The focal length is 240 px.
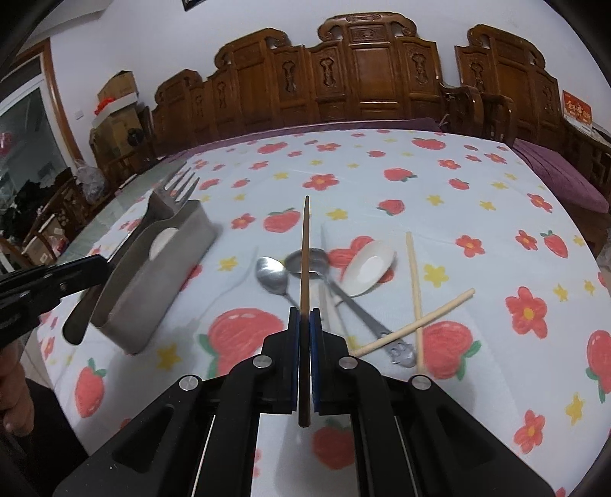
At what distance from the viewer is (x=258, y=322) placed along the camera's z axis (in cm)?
20.0

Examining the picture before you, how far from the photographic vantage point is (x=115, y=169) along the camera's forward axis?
1288 mm

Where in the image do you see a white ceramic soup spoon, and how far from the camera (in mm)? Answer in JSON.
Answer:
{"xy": [370, 267], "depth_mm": 203}

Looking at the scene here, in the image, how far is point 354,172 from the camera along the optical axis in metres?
0.364

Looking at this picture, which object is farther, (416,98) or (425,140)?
(416,98)

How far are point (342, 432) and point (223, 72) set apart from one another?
172.0cm

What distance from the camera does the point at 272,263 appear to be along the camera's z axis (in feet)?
0.774

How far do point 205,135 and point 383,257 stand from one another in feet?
5.444

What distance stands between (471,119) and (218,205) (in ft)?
2.346

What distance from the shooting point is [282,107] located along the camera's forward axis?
1.137m

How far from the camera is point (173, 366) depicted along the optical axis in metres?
0.177

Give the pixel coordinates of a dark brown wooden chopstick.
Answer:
(304, 267)

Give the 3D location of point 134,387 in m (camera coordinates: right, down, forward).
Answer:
(-0.170, 0.129, 0.162)

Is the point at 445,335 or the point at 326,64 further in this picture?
the point at 326,64

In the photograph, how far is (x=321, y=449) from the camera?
11.5cm

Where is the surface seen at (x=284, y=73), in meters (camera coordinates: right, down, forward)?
(-0.110, -1.035, 1.018)

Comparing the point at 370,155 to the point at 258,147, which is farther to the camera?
the point at 258,147

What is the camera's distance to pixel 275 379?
0.244ft

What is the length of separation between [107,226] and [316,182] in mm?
608
